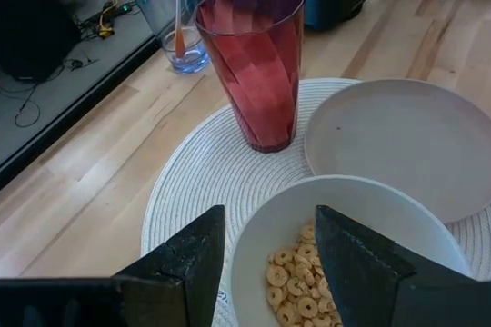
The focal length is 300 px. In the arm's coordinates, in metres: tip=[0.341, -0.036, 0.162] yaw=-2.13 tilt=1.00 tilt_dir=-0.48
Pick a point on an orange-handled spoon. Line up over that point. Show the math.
Orange-handled spoon: at (180, 36)
Where the gripper would land: (283, 303)
Error right in the picture ≈ -0.117 m
Error up in the picture ≈ 0.355 m
Picture right, in the arm's axes = (cos(yaw), sin(yaw)) = (cos(-2.13), sin(-2.13)) = (-0.531, -0.848)
Picture up, in the arm's axes = (-sin(yaw), cos(yaw)) = (0.848, -0.531)
Move = error right × picture right + error up × picture up = -0.117 × (-0.531, -0.848) + 0.355 × (0.848, -0.531) = (0.363, -0.089) m
Goal = tip + move = (0.341, -0.036) + (0.363, -0.089) = (0.704, -0.125) m
Length of the move = √(0.363² + (-0.089)²) = 0.374 m
Lined up to begin with (within 0.02 m)? 0.374 ≥ 0.02, so no
